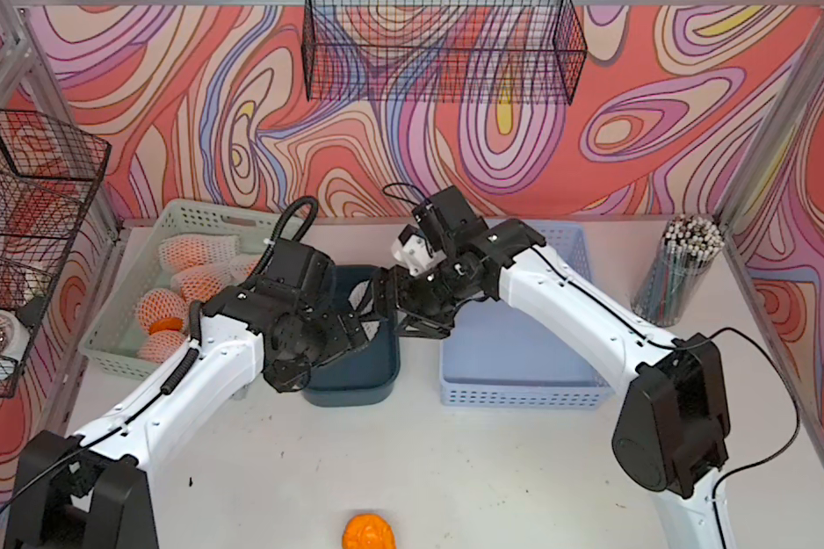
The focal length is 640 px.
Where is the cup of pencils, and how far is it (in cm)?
(687, 247), 94.2 cm
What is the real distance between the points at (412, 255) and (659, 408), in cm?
40.8
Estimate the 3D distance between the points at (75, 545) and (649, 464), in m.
0.463
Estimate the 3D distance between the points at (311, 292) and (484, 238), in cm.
19.7
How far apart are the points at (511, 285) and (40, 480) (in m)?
0.445
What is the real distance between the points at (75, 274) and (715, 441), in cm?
103.2
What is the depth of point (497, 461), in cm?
92.1
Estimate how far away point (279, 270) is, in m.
0.700
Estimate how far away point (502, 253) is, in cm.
66.9
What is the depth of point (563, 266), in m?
0.651
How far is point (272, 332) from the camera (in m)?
0.607
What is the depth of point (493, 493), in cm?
89.5
